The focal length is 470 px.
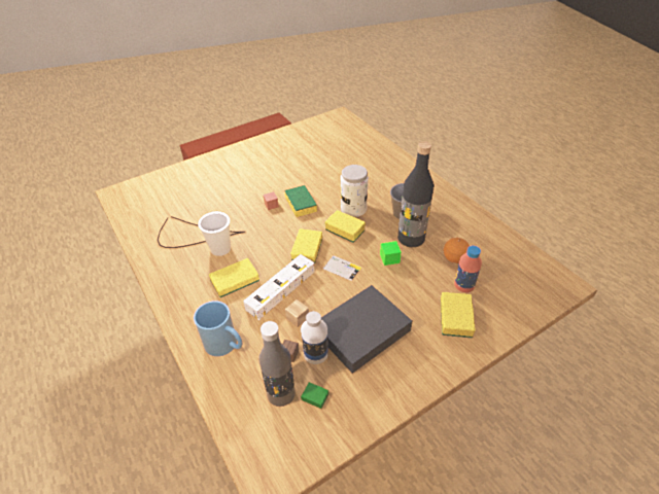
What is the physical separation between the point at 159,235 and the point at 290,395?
0.646 meters

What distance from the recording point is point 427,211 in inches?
47.79

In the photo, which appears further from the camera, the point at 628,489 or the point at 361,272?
the point at 628,489

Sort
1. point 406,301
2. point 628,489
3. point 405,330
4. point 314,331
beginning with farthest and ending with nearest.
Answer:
point 628,489
point 406,301
point 405,330
point 314,331

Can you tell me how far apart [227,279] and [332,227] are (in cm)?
32.5

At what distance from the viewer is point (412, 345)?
107.1 centimetres

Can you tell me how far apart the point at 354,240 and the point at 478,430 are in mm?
872

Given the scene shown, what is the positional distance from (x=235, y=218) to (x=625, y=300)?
1722 millimetres

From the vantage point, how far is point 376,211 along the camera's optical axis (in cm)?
140.1

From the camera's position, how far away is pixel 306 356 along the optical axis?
3.394 feet

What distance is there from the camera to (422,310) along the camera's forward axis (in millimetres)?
1140

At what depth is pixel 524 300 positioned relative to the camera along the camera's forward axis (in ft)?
3.796

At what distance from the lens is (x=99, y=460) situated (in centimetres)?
160.6

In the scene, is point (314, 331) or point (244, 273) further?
point (244, 273)

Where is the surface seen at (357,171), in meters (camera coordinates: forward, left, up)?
(1.312, -0.078, 0.210)

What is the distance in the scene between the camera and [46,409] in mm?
1741

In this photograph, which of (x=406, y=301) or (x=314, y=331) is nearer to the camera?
(x=314, y=331)

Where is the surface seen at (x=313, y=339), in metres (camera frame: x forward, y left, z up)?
(0.974, 0.033, -0.189)

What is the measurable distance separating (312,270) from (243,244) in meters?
0.225

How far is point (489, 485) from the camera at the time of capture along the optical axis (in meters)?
1.529

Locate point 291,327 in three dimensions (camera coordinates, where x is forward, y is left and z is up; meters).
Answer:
(1.110, 0.088, -0.189)

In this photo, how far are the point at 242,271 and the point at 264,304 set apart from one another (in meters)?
0.135

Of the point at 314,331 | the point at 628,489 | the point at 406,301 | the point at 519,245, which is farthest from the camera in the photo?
the point at 628,489
